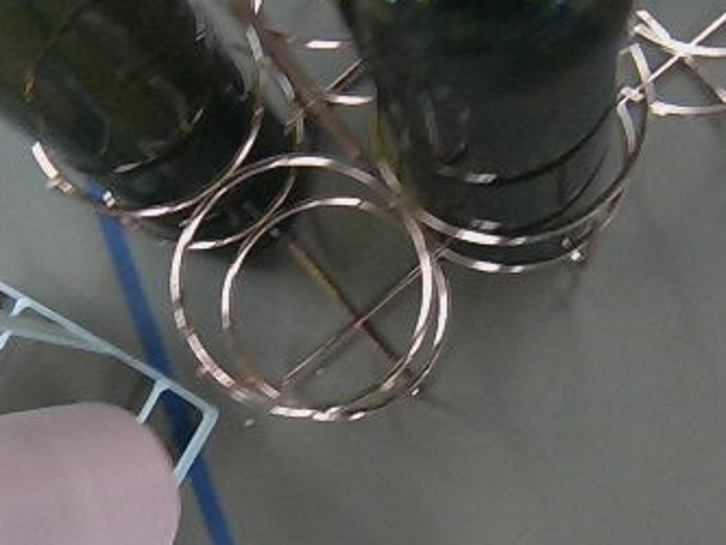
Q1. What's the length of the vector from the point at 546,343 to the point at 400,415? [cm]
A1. 7.1 cm

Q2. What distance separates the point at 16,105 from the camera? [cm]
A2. 30.5 cm

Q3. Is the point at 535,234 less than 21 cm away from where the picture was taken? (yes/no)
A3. No

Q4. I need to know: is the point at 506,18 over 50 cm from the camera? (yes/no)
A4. No

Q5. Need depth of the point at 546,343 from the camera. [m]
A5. 0.444 m

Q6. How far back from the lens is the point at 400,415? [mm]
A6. 450 mm

